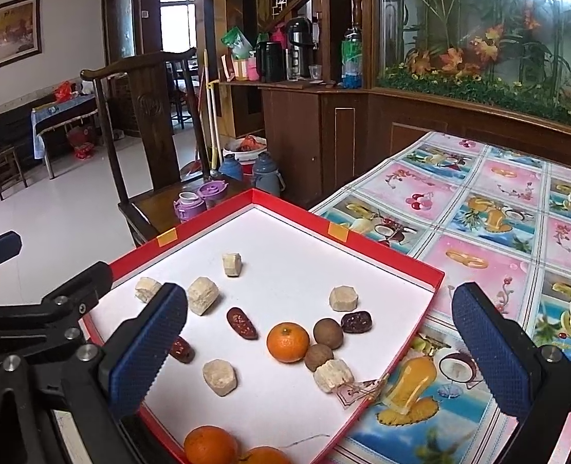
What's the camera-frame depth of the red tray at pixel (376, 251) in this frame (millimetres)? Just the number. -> 314
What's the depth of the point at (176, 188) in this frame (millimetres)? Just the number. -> 1136
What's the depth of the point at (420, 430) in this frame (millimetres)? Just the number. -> 178
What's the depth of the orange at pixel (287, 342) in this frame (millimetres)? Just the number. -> 225
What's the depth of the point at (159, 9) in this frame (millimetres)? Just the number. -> 2756
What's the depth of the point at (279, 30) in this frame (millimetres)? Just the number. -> 1704
